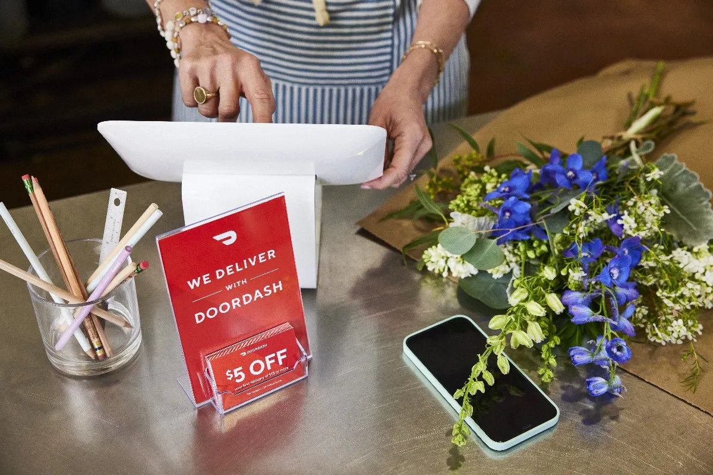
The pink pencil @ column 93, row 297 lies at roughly 920 mm from the camera.
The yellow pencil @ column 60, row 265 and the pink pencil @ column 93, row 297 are 42 mm apart.
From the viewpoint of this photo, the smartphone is 947 mm away.
